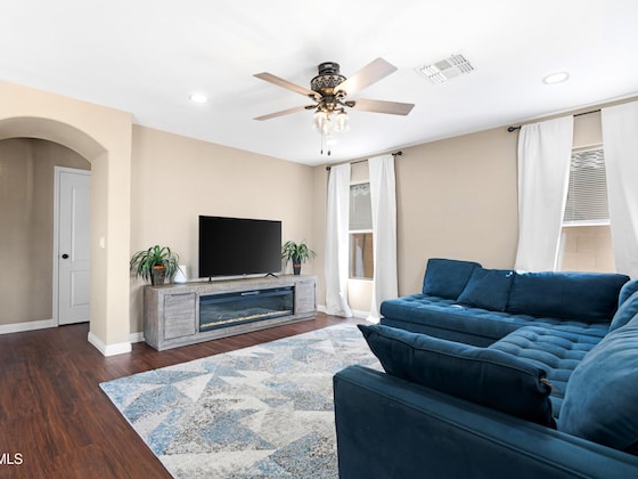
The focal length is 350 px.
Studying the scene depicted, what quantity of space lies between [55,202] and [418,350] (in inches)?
213

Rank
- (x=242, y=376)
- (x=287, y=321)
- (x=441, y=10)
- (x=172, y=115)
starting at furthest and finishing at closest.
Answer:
1. (x=287, y=321)
2. (x=172, y=115)
3. (x=242, y=376)
4. (x=441, y=10)

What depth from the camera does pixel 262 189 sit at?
5.51 meters

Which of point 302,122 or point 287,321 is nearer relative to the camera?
point 302,122

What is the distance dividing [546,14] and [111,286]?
422cm

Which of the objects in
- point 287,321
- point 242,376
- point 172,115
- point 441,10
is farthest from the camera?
point 287,321

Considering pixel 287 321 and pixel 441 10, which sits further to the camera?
pixel 287 321

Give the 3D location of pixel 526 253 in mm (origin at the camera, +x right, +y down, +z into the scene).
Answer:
(2245, 154, 3893)

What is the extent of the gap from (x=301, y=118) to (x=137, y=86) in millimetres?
1630

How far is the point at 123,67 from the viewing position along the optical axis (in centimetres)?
272

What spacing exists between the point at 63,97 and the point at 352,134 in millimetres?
3103

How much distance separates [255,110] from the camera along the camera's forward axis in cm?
363

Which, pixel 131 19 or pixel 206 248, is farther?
pixel 206 248

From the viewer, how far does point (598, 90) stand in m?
3.27

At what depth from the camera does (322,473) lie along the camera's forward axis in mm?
1808

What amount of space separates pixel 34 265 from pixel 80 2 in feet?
13.0

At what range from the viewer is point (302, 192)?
615 cm

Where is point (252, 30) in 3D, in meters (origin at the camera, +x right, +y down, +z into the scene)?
(-0.44, -1.37, 2.27)

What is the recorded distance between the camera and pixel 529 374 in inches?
38.1

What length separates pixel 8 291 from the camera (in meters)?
4.39

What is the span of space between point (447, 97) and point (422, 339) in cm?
284

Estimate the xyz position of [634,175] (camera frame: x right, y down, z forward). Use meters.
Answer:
(2.87, -0.59, 3.31)

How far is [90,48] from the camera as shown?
245 centimetres
